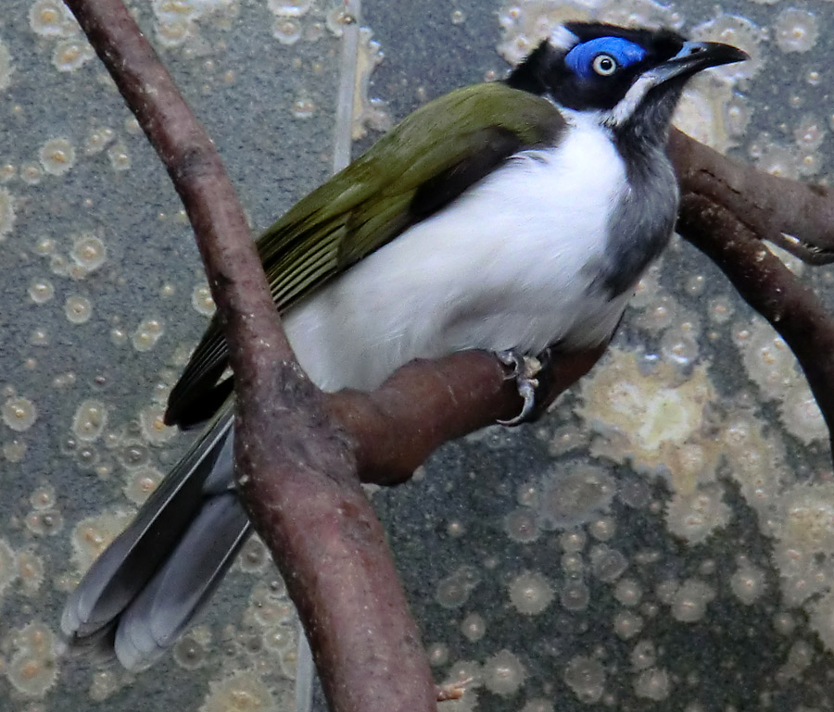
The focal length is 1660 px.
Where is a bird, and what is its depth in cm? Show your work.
Pixel: (423, 281)
Edge pixels: (61, 623), (682, 40)
Apparent size = sqrt((682 - 61)^2 + (623 - 40)^2) = 852 px
Actual size: about 25.5 cm
Distance = focal length * actual size / apparent size = 1660 * 25.5 / 852 = 49.7 cm
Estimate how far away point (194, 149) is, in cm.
39.6
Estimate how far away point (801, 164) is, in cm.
63.7
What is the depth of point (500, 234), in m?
0.48
